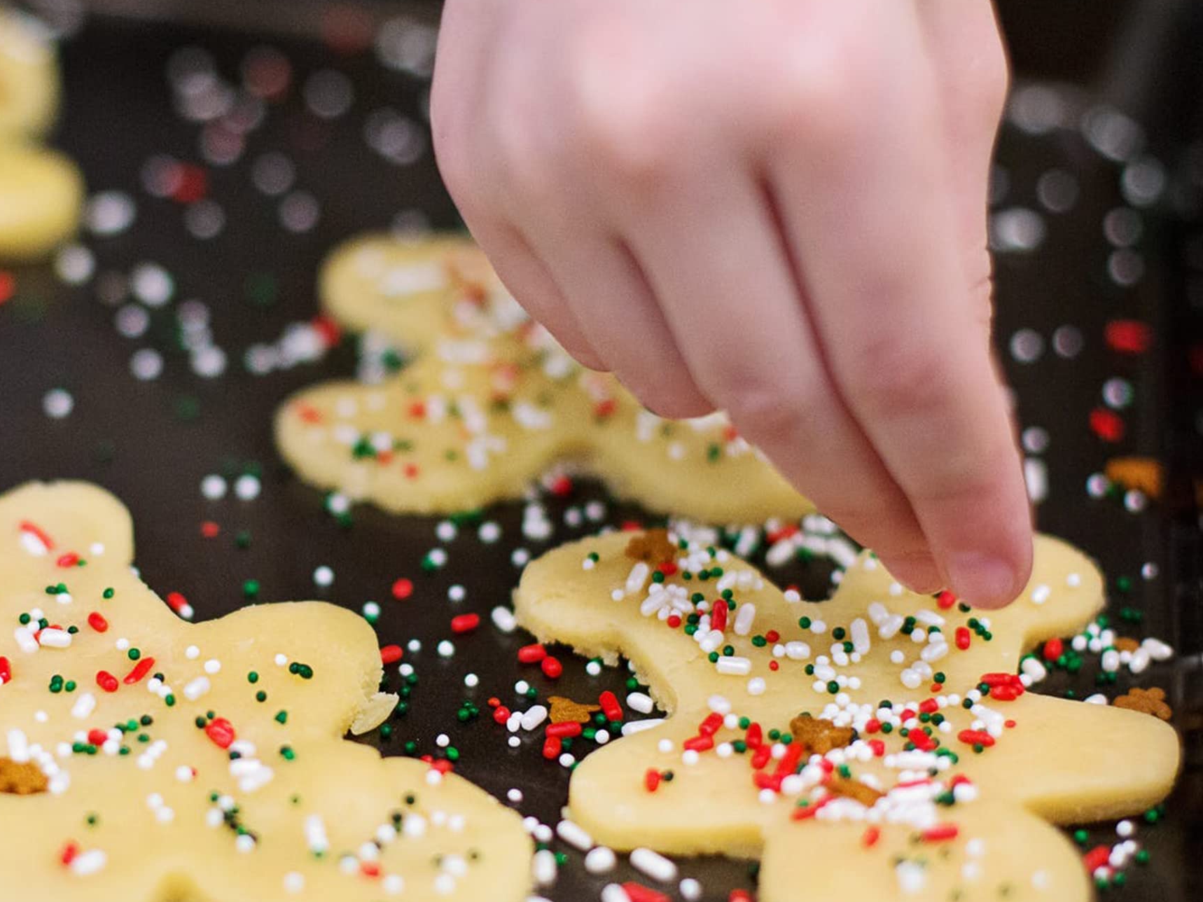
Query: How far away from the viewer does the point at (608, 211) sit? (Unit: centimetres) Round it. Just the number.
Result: 31
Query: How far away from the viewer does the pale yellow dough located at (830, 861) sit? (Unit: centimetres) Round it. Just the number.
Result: 33
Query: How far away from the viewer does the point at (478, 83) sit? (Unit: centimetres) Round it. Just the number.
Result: 31
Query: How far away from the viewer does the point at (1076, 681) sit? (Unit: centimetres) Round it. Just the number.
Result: 36
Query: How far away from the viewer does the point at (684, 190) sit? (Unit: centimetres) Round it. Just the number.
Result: 30
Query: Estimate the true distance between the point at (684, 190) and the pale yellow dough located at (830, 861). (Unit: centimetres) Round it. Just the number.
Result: 8
